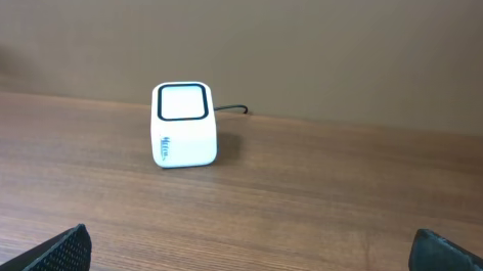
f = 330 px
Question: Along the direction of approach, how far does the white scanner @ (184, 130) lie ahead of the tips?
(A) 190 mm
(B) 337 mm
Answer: (B)

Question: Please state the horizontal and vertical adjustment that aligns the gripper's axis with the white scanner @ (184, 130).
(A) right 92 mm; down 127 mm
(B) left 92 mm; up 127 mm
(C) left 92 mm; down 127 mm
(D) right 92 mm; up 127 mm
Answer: (C)

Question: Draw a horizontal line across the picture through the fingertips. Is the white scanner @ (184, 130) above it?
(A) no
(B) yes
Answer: (B)

